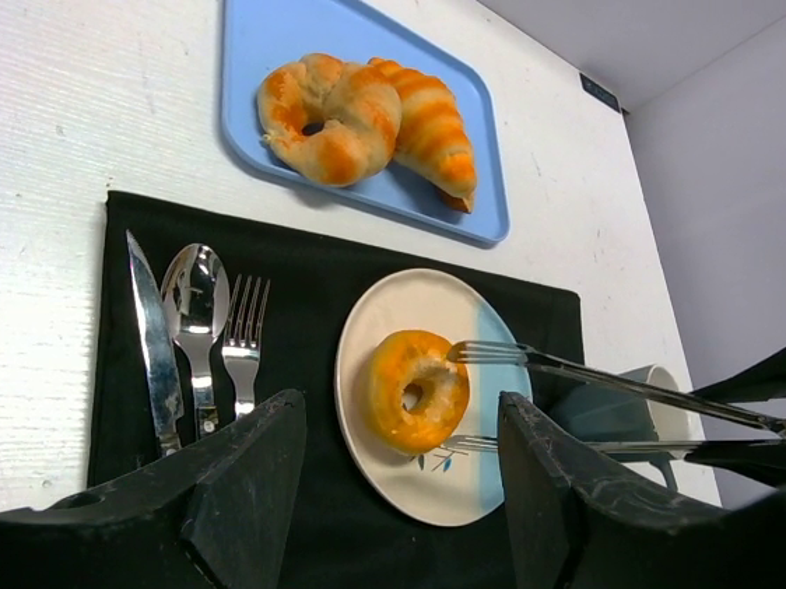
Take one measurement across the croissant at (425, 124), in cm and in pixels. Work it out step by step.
True size ~ 12.0 cm
Opposite edges: (411, 69), (446, 203)
Size in pixels = sqrt((446 - 411)**2 + (203 - 69)**2) = 138 px
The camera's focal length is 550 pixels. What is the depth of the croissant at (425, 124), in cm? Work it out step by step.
Distance from the camera = focal length * true size / size in pixels = 550 * 12.0 / 138 = 47.8 cm
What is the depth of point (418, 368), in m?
0.393
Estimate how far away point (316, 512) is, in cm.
35.8
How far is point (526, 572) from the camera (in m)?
0.107
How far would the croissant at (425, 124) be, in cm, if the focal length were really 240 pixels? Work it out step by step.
Distance from the camera = focal length * true size / size in pixels = 240 * 12.0 / 138 = 20.9 cm
